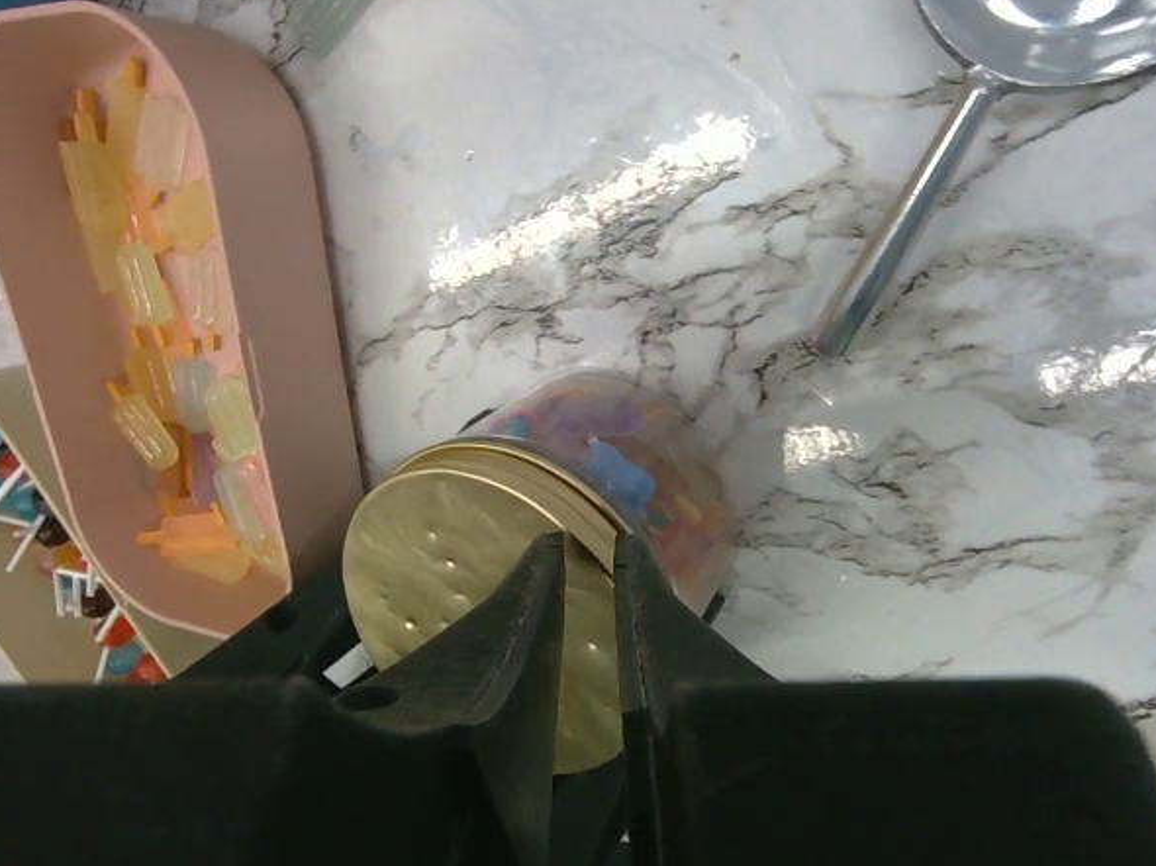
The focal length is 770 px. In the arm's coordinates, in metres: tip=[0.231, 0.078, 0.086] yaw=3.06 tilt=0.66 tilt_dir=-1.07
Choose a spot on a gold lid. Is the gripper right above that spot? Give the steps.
Gold lid: at (439, 533)
Spot straight below the gripper: (639, 502)
Error right in the image ~ -0.040 m
Error up in the image ~ -0.005 m
Image right, in the arm's axes = (cos(yaw), sin(yaw)) = (cos(3.06), sin(3.06)) = (-0.997, 0.082)
Image up, in the arm's axes = (-sin(yaw), cos(yaw)) = (-0.082, -0.997)
Move = error right * image right + error up * image up = -0.040 * (-0.997, 0.082) + (-0.005) * (-0.082, -0.997) = (0.040, 0.002) m
New position = tip + move = (0.231, 0.078) + (0.040, 0.002) = (0.271, 0.080) m
Distance to move = sqrt(0.040**2 + 0.002**2) = 0.040 m
Lined up (within 0.02 m)? 0.040 >= 0.02, so no
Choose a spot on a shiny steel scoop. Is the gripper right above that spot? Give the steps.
Shiny steel scoop: at (1027, 34)
Spot straight below the gripper: (639, 502)
Error right in the image ~ 0.066 m
Error up in the image ~ 0.093 m
Image right, in the arm's axes = (cos(yaw), sin(yaw)) = (cos(3.06), sin(3.06)) = (-0.997, 0.082)
Image up, in the arm's axes = (-sin(yaw), cos(yaw)) = (-0.082, -0.997)
Move = error right * image right + error up * image up = 0.066 * (-0.997, 0.082) + 0.093 * (-0.082, -0.997) = (-0.073, -0.087) m
New position = tip + move = (0.231, 0.078) + (-0.073, -0.087) = (0.158, -0.009) m
Distance to move = sqrt((-0.073)**2 + (-0.087)**2) = 0.114 m
Lined up (within 0.02 m)? 0.114 >= 0.02, so no
